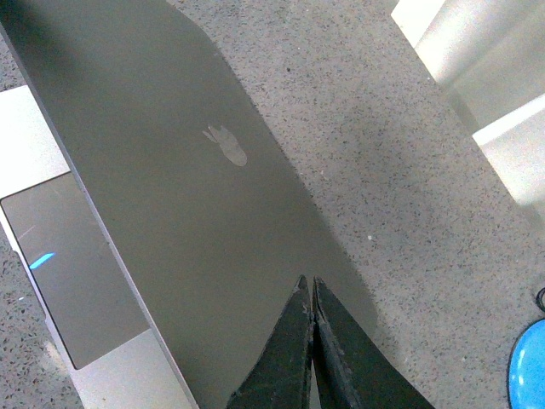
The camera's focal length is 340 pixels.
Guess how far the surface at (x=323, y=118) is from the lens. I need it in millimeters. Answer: 337 millimeters
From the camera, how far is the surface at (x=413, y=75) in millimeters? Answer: 381 millimeters
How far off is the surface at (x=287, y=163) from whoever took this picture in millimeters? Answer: 304 millimeters
